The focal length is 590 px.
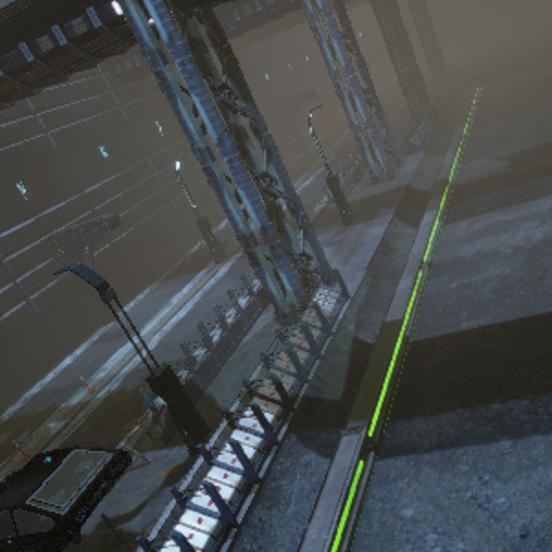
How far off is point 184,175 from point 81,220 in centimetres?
963

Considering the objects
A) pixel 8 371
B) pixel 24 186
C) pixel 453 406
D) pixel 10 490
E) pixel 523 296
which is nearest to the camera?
pixel 10 490

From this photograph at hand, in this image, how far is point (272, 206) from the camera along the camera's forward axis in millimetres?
19712

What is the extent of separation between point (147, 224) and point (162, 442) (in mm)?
19782

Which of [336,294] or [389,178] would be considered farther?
[389,178]

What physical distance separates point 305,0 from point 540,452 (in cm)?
2555

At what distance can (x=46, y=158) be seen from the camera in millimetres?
30713

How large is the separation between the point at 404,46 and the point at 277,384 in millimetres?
35371

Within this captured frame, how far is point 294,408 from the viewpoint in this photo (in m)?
15.4

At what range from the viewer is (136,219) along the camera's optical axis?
113ft

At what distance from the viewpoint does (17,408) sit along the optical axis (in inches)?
1001

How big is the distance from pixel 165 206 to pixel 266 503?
85.9 ft

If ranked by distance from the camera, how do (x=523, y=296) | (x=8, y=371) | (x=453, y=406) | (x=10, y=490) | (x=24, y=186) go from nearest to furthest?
(x=10, y=490) → (x=453, y=406) → (x=523, y=296) → (x=8, y=371) → (x=24, y=186)

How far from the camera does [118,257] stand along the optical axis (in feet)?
108

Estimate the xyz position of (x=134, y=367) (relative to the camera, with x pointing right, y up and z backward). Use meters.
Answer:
(-5.10, -3.46, -23.67)

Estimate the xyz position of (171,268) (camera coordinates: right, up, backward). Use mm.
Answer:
(-5702, 443, -35695)

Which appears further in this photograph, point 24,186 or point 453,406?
point 24,186

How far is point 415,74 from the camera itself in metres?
45.7

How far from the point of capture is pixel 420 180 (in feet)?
104

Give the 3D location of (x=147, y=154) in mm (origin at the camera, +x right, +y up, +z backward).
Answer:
(-7283, 7245, -37027)

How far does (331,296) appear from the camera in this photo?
20.1m

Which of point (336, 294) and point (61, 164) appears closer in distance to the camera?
point (336, 294)

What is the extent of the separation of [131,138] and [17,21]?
1764 centimetres
